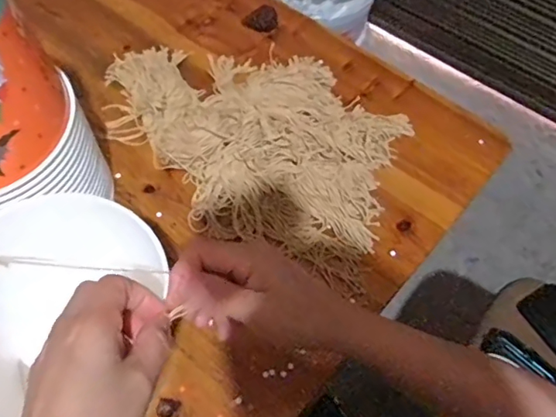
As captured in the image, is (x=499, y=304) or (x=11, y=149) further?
(x=499, y=304)

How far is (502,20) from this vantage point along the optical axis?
1407 mm

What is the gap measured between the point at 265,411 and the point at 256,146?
257 millimetres

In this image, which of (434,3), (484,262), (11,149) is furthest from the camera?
(434,3)

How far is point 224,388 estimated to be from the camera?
0.44m

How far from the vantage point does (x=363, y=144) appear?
566 mm

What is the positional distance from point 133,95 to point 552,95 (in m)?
1.35

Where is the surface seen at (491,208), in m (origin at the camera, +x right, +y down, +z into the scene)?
(0.562, 0.001, 1.328)

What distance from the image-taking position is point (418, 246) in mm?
518

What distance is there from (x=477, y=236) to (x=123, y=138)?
101.2cm

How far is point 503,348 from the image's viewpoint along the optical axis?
0.75m

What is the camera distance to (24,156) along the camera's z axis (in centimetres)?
37.9

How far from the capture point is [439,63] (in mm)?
1645

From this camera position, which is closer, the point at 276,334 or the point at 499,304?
the point at 276,334

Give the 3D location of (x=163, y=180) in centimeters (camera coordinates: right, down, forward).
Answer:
(-12.7, -3.1, 56.1)

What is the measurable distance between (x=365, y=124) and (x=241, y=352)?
289mm

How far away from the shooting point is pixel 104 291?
0.30 meters

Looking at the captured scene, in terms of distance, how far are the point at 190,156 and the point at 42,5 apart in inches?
14.33

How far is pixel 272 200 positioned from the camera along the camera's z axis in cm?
51.5

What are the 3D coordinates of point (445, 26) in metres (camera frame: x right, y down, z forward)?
(0.505, -0.547, 1.518)

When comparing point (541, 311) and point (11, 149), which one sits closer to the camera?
point (11, 149)

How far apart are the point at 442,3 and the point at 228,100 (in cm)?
113.9

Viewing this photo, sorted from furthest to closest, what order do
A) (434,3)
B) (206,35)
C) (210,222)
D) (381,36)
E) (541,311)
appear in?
(381,36) > (434,3) > (541,311) > (206,35) > (210,222)
